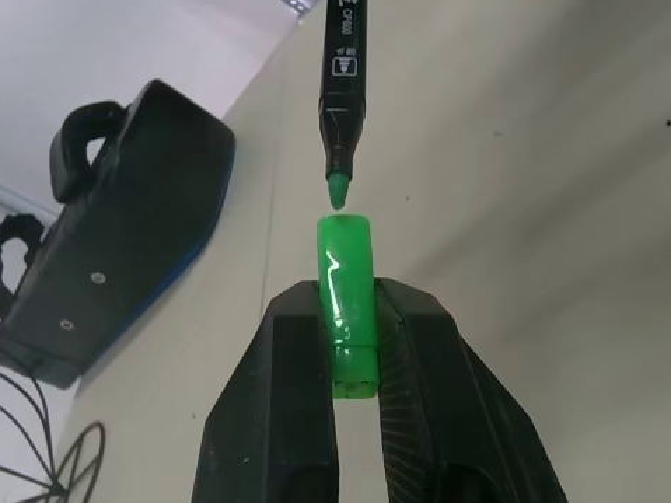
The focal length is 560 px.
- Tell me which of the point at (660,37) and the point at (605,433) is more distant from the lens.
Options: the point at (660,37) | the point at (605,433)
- the point at (660,37)
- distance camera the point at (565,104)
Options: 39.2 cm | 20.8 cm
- 20.8 cm
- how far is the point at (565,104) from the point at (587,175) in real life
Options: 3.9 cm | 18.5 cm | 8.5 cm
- 3.9 cm
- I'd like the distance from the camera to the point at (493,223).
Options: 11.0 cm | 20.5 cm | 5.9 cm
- 20.5 cm
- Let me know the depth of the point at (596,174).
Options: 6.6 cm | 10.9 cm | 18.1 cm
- 18.1 cm
